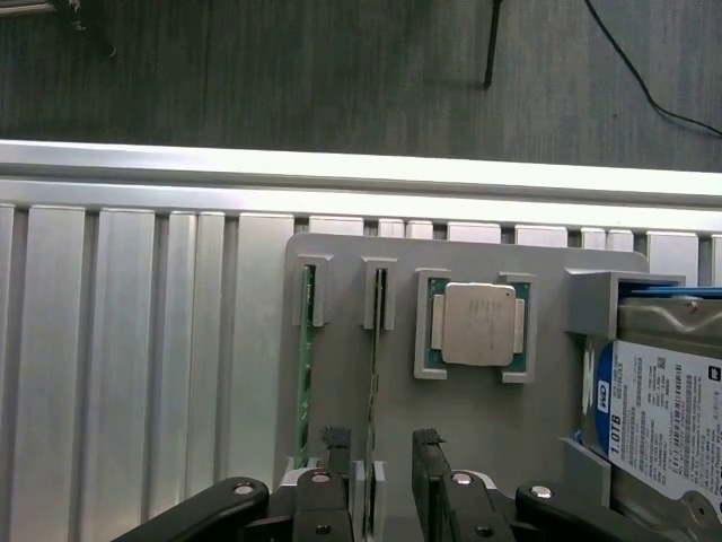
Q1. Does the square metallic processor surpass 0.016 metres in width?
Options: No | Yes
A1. Yes

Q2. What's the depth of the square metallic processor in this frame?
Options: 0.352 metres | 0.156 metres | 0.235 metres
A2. 0.235 metres

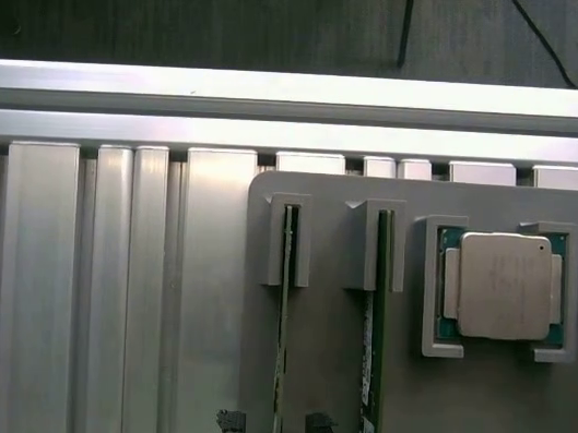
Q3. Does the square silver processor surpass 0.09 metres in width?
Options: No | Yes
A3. No

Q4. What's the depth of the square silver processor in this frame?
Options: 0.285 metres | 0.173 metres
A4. 0.173 metres

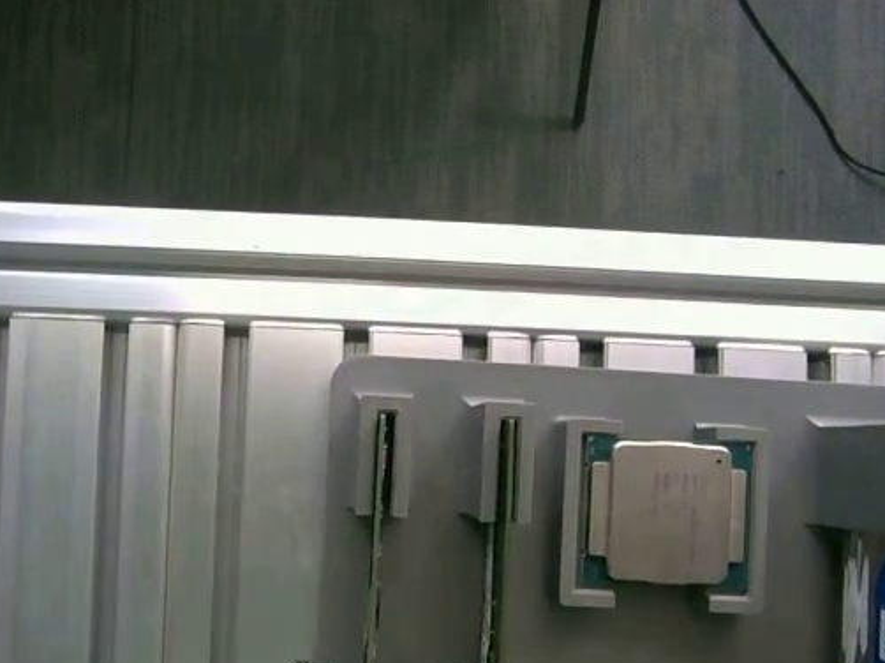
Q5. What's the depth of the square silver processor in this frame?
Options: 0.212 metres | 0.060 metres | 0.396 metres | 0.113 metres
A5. 0.212 metres

